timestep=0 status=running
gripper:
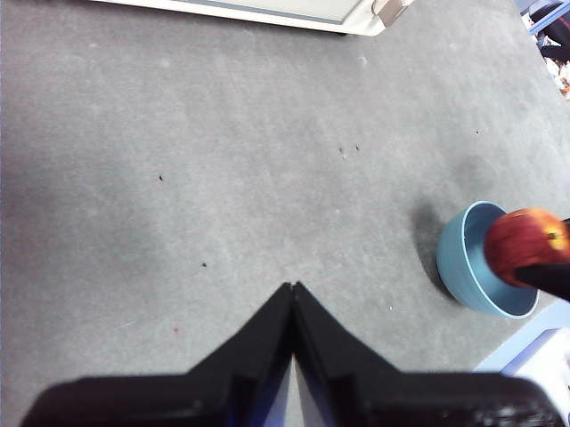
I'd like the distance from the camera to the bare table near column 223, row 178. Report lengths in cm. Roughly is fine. 34 centimetres
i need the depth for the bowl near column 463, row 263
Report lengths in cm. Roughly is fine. 38 centimetres
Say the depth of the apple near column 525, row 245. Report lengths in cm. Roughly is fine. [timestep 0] 37 centimetres
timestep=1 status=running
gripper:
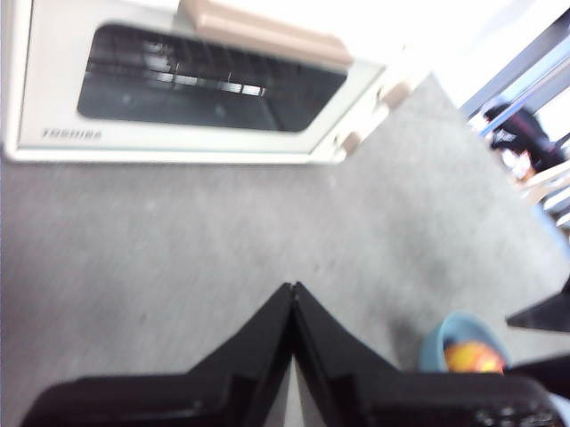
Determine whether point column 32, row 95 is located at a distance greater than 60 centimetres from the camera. No
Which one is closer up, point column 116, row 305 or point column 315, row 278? Point column 116, row 305
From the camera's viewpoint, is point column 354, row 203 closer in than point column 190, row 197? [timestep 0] No
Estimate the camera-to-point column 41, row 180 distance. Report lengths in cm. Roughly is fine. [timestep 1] 34 centimetres
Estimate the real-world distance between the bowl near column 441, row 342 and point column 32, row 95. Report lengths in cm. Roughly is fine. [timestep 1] 41 centimetres
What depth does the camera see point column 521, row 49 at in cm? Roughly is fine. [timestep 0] 77 centimetres
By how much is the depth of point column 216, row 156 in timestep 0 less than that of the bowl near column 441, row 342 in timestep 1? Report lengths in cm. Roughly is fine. 7 centimetres
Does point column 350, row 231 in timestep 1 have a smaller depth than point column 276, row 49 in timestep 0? No
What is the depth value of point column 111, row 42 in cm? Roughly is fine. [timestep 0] 32 centimetres
